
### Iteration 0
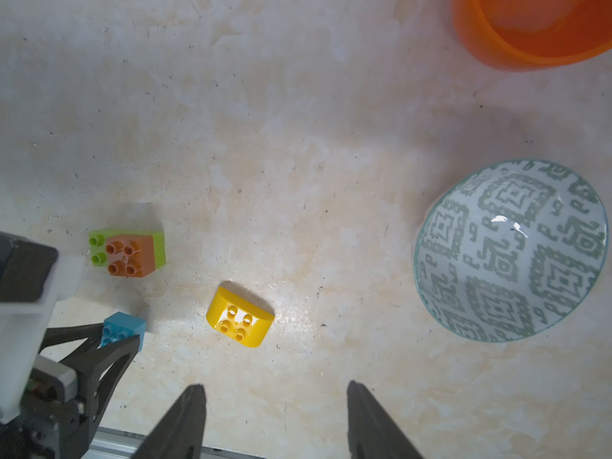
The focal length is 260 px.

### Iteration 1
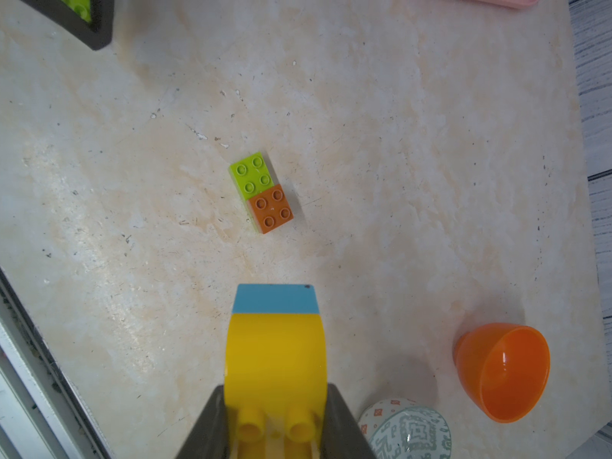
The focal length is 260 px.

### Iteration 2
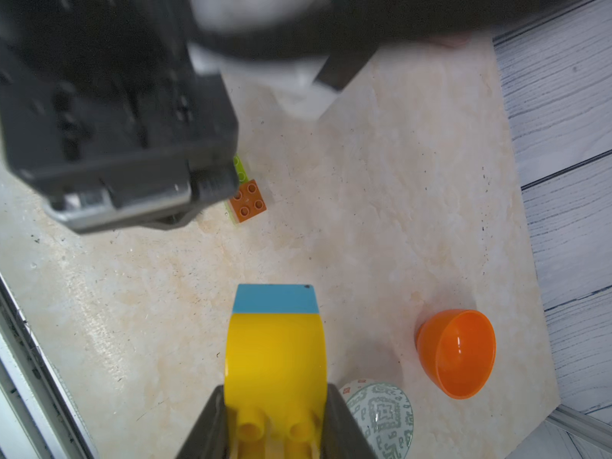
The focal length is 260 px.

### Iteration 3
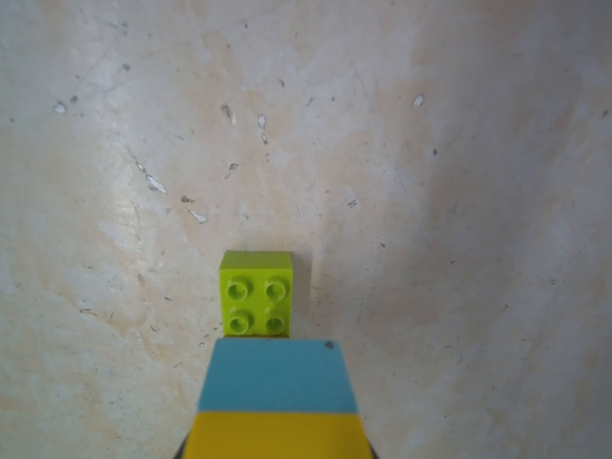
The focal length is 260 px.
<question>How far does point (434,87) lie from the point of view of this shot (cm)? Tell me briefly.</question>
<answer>About 12.6 centimeters from the camera.</answer>
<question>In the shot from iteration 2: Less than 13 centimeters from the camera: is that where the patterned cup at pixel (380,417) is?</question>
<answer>No</answer>
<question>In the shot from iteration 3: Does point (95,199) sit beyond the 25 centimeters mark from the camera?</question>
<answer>No</answer>
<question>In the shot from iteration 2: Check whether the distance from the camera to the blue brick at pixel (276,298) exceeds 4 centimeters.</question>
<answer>Yes</answer>
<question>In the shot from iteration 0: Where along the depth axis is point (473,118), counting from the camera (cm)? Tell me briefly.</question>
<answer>Point (473,118) sits about 22.2 centimeters away.</answer>
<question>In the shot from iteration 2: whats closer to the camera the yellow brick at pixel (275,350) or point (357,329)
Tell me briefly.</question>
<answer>The yellow brick at pixel (275,350) is nearer the lens.</answer>
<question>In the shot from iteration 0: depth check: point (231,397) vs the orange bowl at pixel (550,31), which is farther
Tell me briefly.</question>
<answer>Point (231,397), I'd say.</answer>
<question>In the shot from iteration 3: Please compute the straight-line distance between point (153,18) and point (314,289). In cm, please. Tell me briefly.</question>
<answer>Approximately 13.8 centimeters.</answer>
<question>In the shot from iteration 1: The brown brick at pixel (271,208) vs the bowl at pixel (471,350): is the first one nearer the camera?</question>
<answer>Yes</answer>
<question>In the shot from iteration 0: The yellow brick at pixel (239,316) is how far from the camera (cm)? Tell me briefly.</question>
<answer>About 23.1 centimeters.</answer>
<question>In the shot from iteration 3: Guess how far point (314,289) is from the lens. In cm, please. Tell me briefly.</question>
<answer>Its depth is about 15.0 centimeters.</answer>
